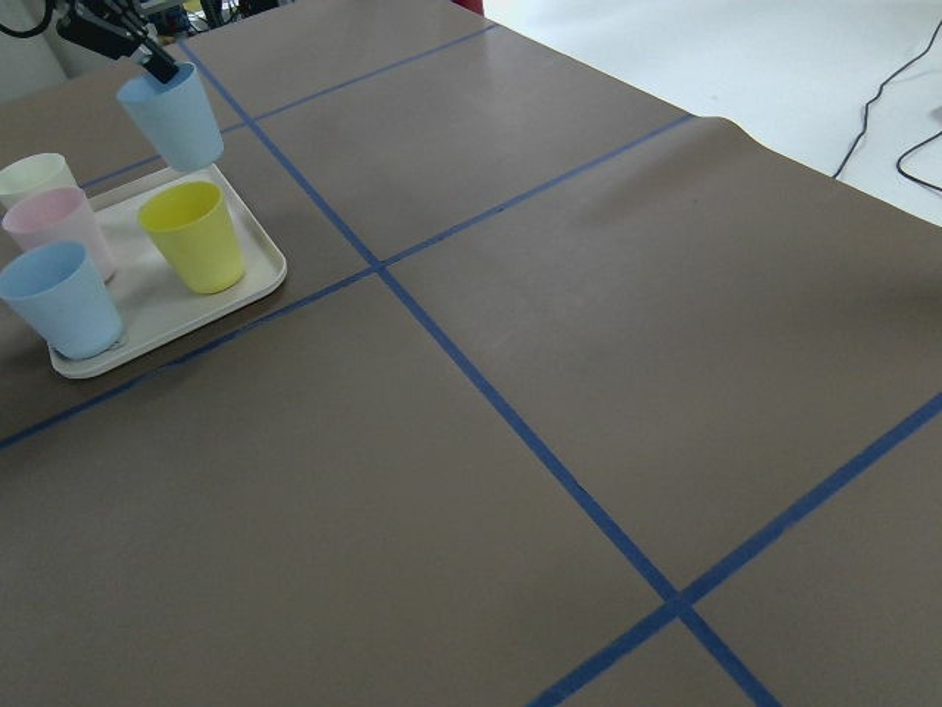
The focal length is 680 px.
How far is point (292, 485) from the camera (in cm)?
48.2
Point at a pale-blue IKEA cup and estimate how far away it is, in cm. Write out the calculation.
Position in the image: (171, 114)
Edge pixels: (141, 132), (210, 106)
Apparent size = sqrt((210 - 141)^2 + (132 - 106)^2) = 74 px
Actual size: about 6.9 cm
Distance from the camera = focal length * actual size / apparent size = 680 * 6.9 / 74 = 63.4 cm
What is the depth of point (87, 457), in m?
0.53
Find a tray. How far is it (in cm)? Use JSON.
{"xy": [158, 310], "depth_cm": 64.3}
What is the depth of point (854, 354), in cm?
49.3
